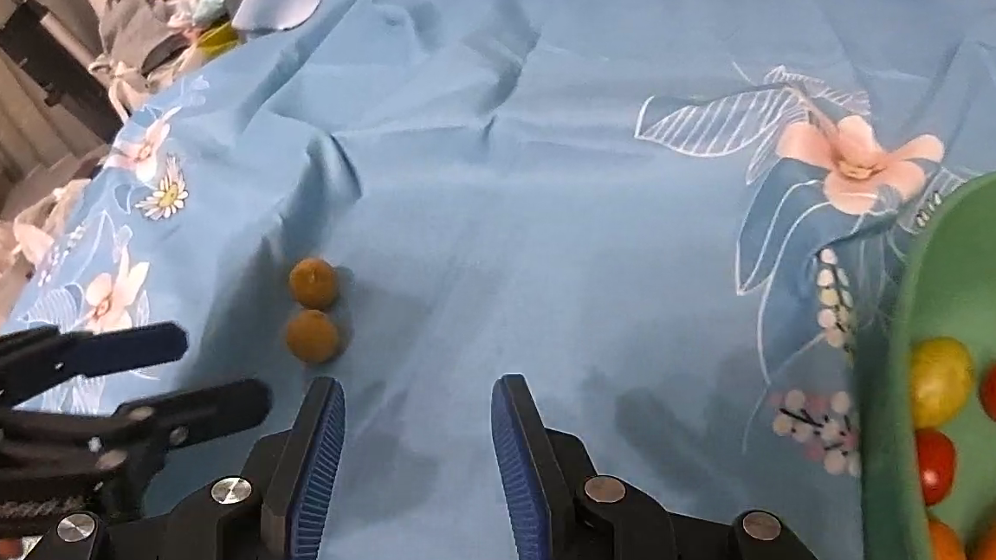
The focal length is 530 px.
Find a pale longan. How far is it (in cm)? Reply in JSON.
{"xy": [312, 337], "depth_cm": 25.0}
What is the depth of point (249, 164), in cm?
36.4
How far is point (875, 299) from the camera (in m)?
0.16
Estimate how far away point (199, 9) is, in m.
0.65
